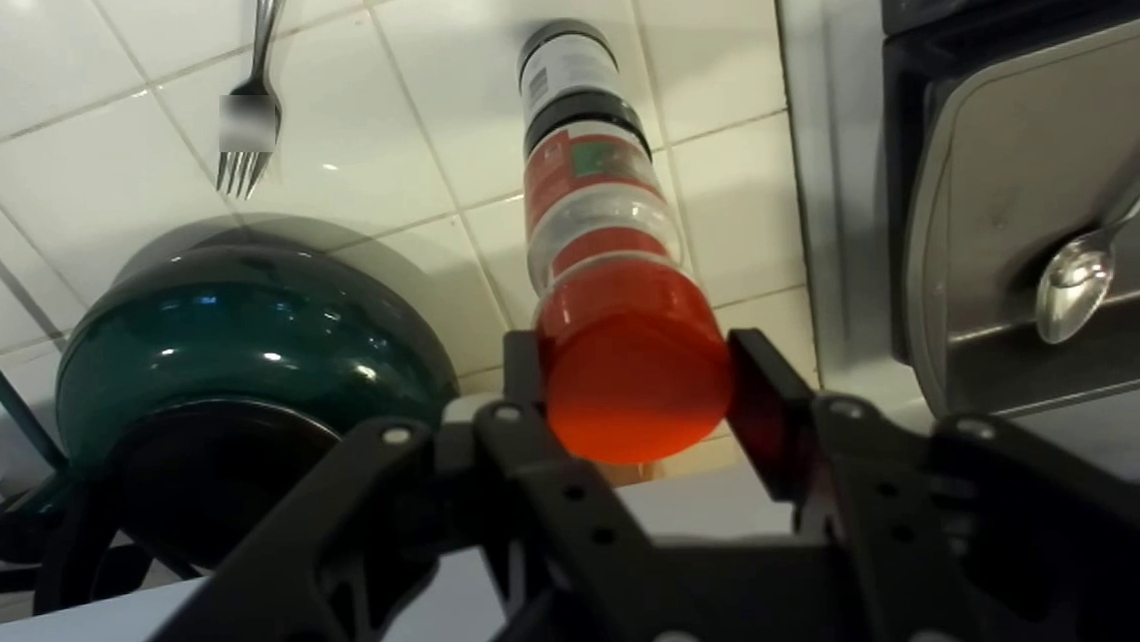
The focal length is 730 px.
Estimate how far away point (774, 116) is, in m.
0.358
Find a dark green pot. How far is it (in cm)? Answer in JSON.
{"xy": [250, 322], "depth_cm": 34.1}
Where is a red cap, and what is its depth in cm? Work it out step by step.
Location: (635, 363)
Opposite edges: (623, 257), (647, 461)
Apparent size = sqrt((647 - 623)^2 + (461 - 257)^2) = 205 px
Actual size: about 4.6 cm
Depth = focal length * actual size / apparent size = 730 * 4.6 / 205 = 16.4 cm
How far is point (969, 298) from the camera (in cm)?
40.9
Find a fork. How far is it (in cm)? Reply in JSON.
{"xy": [264, 31], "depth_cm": 31.6}
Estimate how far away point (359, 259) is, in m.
0.401
